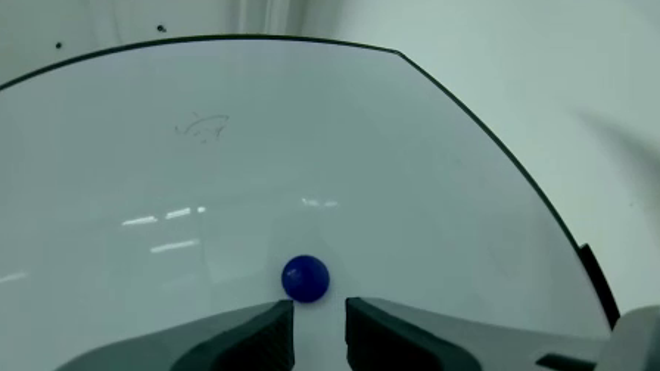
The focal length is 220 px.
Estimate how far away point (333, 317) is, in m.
0.123
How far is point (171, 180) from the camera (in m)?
0.153
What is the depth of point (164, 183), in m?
0.150
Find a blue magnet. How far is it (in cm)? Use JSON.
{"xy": [305, 277], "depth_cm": 12.6}
